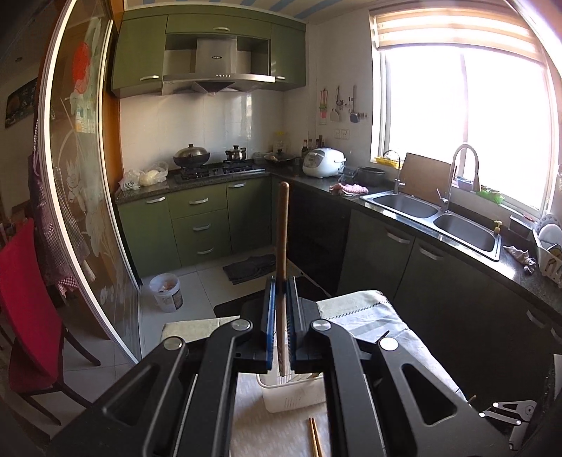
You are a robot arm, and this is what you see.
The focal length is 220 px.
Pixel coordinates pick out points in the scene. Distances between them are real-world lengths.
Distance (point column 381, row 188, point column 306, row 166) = 0.6 m
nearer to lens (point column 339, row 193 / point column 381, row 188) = point column 339, row 193
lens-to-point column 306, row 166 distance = 1.6 m
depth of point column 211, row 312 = 1.4 m
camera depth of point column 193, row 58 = 1.3 m
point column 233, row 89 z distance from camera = 1.7 m
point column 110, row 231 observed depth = 1.1 m
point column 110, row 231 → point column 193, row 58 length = 1.6 m
